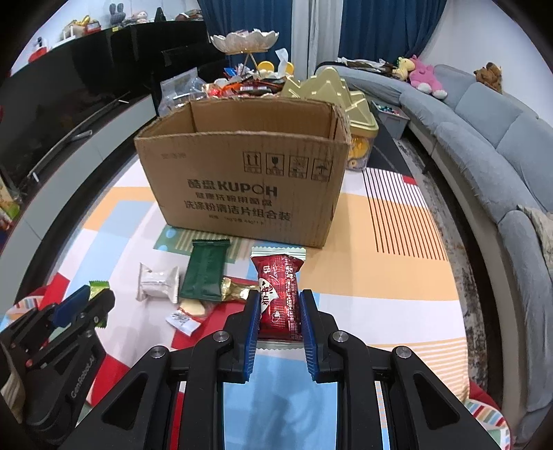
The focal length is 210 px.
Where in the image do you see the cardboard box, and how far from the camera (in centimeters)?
(242, 180), 20.9 centimeters

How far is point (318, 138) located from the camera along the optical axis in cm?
16.2

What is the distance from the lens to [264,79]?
0.508 meters

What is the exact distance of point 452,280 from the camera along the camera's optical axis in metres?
0.249

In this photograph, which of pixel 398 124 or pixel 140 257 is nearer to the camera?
pixel 140 257

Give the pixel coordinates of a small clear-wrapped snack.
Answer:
[188,312]

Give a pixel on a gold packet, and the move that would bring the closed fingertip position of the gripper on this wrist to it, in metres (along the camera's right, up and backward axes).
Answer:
(237, 293), offset (-0.050, -0.025, -0.106)

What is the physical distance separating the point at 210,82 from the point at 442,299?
2.416 metres

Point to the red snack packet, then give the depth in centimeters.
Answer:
(279, 298), 10.9 centimeters

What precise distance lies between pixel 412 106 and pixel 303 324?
67.23 inches

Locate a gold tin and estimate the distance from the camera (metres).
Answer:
[346,104], 0.314 metres

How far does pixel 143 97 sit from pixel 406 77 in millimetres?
2554

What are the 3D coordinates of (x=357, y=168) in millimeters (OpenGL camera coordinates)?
(156, 141, -393)

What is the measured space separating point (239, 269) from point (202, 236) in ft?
0.265

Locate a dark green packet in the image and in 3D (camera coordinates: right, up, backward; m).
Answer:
(206, 272), at (-0.088, -0.040, -0.245)

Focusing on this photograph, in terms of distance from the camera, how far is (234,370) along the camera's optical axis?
0.201ft

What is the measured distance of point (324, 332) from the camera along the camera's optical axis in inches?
3.08

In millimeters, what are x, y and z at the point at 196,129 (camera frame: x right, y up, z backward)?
(-143, 185, -310)

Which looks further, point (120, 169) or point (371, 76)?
point (371, 76)

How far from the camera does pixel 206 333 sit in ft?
0.699

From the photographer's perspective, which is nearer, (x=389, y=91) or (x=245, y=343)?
(x=245, y=343)

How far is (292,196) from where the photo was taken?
215 millimetres

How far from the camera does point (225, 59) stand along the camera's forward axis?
1.783 metres
